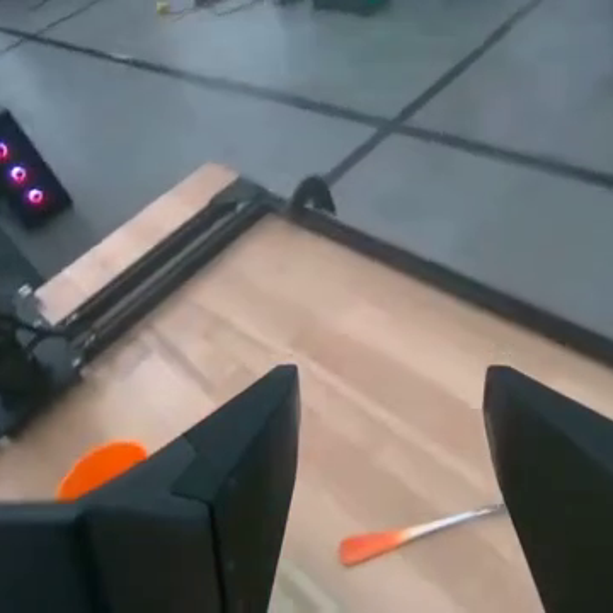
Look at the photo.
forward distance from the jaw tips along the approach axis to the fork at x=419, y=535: 248 millimeters
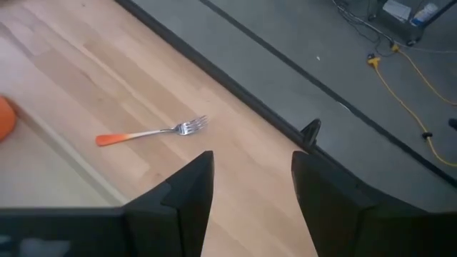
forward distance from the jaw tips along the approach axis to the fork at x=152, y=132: 313 millimeters
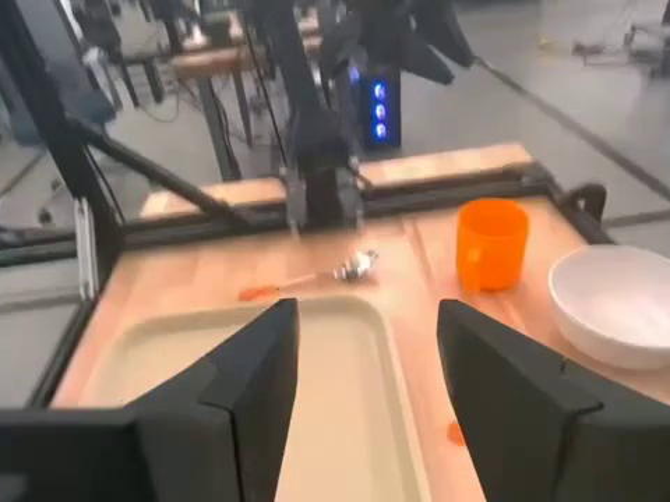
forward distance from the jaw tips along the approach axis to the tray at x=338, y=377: 328 millimeters
